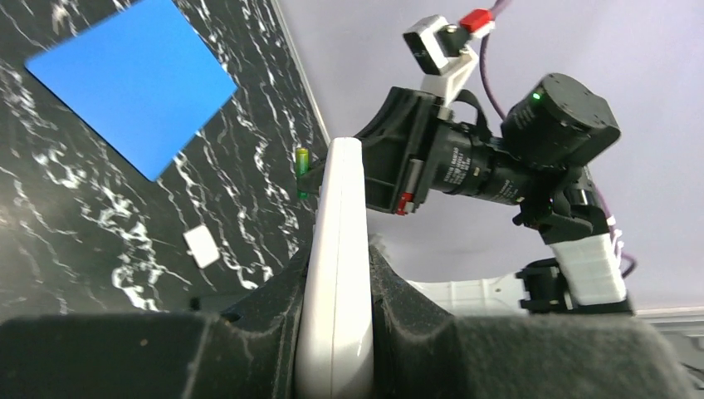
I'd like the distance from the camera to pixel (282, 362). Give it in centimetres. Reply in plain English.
Pixel (282, 362) appears at a camera distance of 7.4 centimetres.
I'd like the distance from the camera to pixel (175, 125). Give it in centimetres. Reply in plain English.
Pixel (175, 125) appears at a camera distance of 47.0 centimetres.
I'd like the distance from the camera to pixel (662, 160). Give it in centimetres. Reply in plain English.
Pixel (662, 160) appears at a camera distance of 63.9 centimetres.
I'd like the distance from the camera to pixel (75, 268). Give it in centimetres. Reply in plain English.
Pixel (75, 268) appears at a camera distance of 34.0 centimetres.
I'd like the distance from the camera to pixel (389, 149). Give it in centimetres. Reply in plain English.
Pixel (389, 149) appears at a camera distance of 29.1 centimetres.
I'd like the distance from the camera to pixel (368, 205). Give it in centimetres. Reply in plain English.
Pixel (368, 205) appears at a camera distance of 30.3 centimetres.
